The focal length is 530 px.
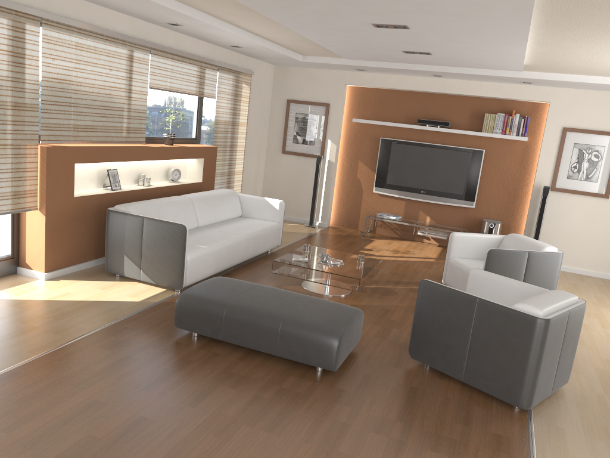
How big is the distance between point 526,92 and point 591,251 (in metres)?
2.40

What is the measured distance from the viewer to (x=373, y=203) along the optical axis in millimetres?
8676

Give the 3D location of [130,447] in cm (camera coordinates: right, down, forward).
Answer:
(-86, 108, 261)

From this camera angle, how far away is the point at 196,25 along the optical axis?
5.52 meters

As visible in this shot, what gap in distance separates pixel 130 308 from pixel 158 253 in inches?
24.4

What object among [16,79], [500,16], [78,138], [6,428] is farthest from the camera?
[78,138]

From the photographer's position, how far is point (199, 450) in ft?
8.68

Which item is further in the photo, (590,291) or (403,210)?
(403,210)

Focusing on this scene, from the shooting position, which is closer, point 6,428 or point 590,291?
point 6,428

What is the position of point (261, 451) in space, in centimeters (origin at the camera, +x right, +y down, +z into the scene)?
(-22, 113, 270)

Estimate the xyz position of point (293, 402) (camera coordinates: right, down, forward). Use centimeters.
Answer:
(-7, 105, 320)

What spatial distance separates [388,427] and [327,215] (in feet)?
19.2

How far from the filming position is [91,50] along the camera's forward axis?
495cm

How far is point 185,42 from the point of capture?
20.7ft

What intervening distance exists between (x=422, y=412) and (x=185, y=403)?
4.71 feet

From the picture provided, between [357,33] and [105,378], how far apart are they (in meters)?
3.59

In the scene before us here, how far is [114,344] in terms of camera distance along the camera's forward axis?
3681 mm

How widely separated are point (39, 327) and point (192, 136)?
397 cm

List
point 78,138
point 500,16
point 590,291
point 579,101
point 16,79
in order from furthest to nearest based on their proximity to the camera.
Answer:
point 579,101 > point 590,291 > point 78,138 > point 16,79 > point 500,16

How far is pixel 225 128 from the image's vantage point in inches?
296

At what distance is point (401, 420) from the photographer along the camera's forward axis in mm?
3141

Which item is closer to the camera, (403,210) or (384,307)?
(384,307)

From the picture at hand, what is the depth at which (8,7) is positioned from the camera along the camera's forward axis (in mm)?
4077
